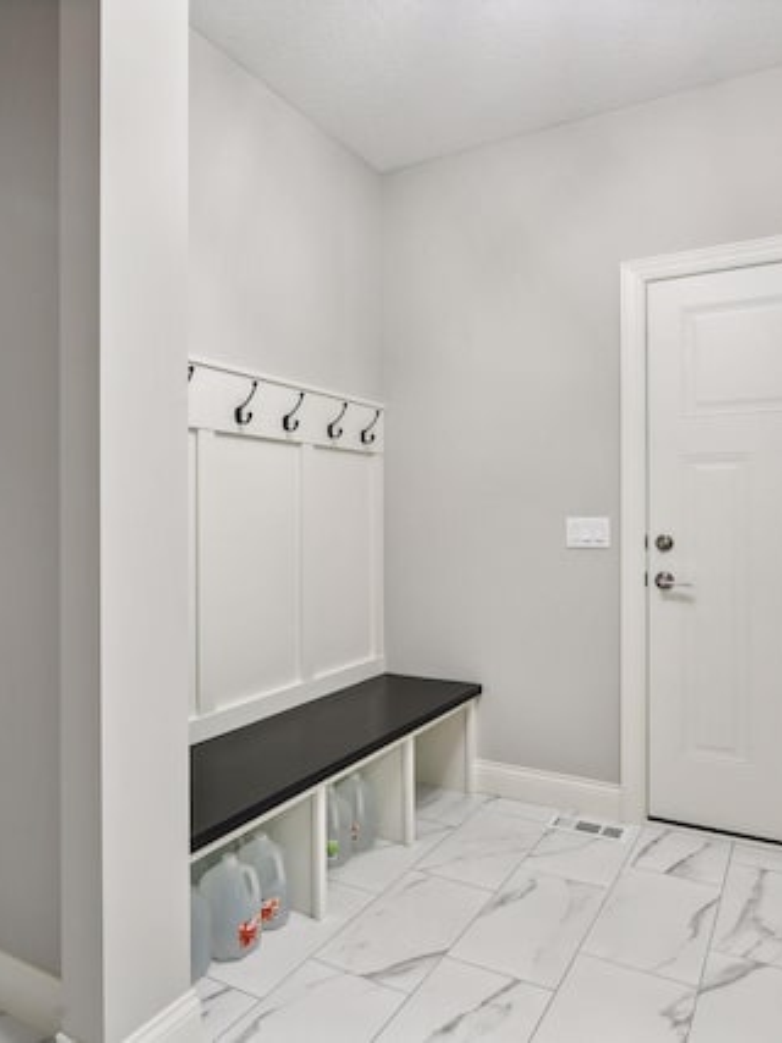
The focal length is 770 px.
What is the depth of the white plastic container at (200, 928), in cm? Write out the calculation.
Edge pixels: (196, 885), (196, 982)
Real size ≈ 23.2 cm
Size in the image = 982 − 885 = 97 px
Distance from the camera = focal length × real size ÷ size in the image = 770 × 23.2 ÷ 97 = 184.2 cm
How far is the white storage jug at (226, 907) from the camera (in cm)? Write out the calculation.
Edge pixels: (224, 855), (243, 958)
Real size ≈ 26.4 cm
Size in the image = √((243 − 224)² + (958 − 855)²) = 105 px
Distance from the camera = focal length × real size ÷ size in the image = 770 × 26.4 ÷ 105 = 193.6 cm
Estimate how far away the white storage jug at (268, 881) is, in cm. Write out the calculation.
Edge pixels: (253, 834), (283, 925)
Real size ≈ 25.9 cm
Size in the image = √((283 − 253)² + (925 − 834)²) = 96 px
Distance from the camera = focal length × real size ÷ size in the image = 770 × 25.9 ÷ 96 = 207.7 cm
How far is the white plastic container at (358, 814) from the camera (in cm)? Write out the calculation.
Edge pixels: (354, 773), (368, 850)
Real size ≈ 25.5 cm
Size in the image = √((368 − 354)² + (850 − 773)²) = 78 px
Distance from the camera = focal length × real size ÷ size in the image = 770 × 25.5 ÷ 78 = 251.7 cm
